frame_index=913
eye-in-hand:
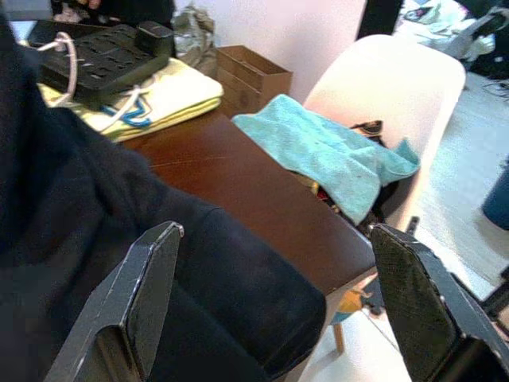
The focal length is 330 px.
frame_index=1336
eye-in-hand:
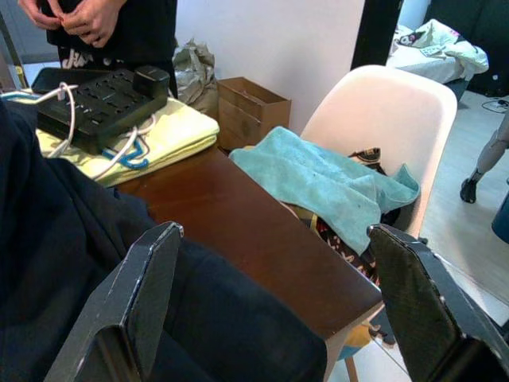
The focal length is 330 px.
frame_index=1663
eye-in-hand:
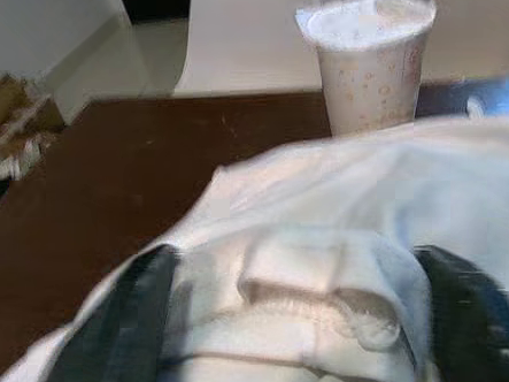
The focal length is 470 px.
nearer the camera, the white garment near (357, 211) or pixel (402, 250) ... Pixel (402, 250)
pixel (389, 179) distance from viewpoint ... 0.147 metres
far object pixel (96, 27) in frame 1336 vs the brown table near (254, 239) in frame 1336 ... Pixel (96, 27) in frame 1336
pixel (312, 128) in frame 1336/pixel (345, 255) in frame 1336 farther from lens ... Pixel (312, 128) in frame 1336
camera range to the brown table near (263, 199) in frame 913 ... 0.340 metres
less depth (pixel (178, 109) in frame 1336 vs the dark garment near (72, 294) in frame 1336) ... The dark garment near (72, 294) in frame 1336
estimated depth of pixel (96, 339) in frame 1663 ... 0.077 metres
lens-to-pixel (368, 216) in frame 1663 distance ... 0.131 metres
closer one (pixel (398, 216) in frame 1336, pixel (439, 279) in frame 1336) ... Pixel (439, 279) in frame 1336
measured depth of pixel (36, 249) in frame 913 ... 0.176 metres
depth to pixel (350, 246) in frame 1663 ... 0.094 metres
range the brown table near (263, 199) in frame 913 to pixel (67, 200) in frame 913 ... 0.187 metres
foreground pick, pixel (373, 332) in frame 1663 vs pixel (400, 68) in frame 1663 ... Pixel (373, 332) in frame 1663
